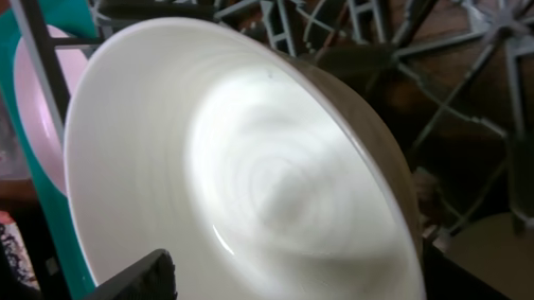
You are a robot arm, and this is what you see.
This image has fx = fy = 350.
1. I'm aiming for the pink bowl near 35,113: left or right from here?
Left.
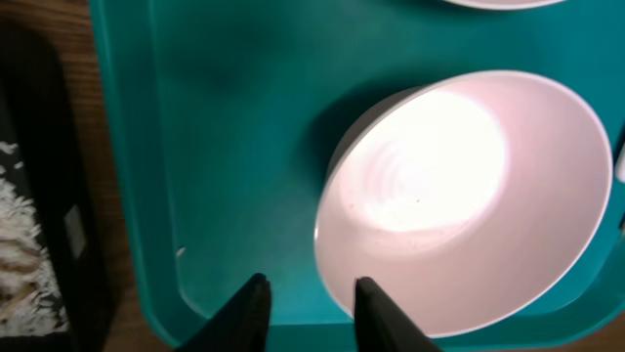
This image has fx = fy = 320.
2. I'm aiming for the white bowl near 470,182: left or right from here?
Right.
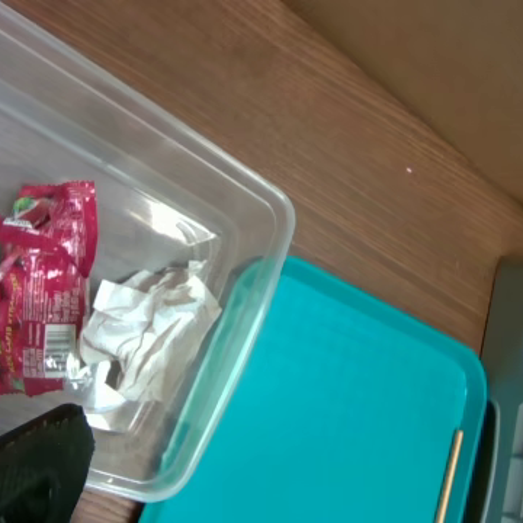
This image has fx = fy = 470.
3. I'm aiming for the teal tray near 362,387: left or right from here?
Right.
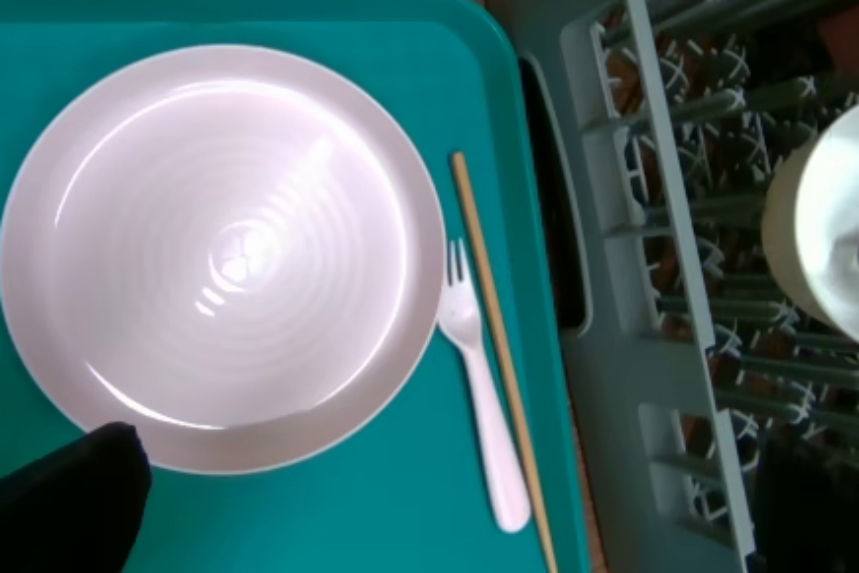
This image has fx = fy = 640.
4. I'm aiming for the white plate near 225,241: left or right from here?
Left.
